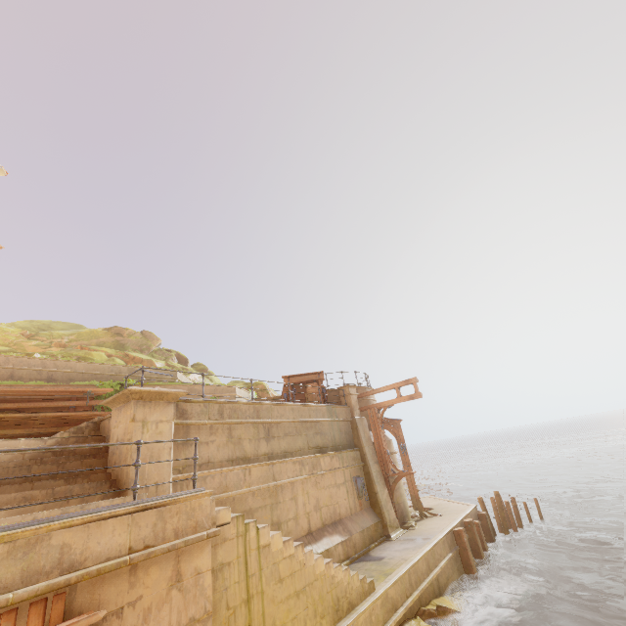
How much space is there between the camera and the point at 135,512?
5145 mm

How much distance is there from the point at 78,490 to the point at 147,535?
9.38 feet

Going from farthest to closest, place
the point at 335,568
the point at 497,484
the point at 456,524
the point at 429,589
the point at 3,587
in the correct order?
the point at 497,484 > the point at 456,524 > the point at 429,589 > the point at 335,568 > the point at 3,587

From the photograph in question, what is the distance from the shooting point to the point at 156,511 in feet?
17.7

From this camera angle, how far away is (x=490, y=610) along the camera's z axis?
38.4ft

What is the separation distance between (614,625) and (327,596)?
9791mm

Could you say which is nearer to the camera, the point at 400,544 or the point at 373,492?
the point at 400,544

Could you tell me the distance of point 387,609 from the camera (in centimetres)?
876

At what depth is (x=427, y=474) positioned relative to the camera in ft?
201

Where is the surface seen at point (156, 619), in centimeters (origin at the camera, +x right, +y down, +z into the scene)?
(-242, 475, 485)

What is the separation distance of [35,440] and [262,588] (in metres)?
6.78

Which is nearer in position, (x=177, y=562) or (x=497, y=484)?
(x=177, y=562)

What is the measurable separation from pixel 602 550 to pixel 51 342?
37.2 meters

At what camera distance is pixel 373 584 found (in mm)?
8938

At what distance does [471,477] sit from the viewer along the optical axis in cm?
4712

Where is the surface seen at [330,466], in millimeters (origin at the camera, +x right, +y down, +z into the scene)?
(735, 6572, 13438)

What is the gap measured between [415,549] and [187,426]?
32.2 ft

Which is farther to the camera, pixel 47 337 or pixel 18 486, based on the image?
pixel 47 337

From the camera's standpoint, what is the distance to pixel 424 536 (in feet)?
43.7

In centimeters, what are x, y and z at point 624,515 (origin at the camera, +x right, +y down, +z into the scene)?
(1935, 1260, 1944)

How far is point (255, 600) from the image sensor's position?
620 cm

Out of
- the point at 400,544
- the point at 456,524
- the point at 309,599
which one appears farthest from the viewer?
the point at 456,524

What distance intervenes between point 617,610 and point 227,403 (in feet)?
48.6
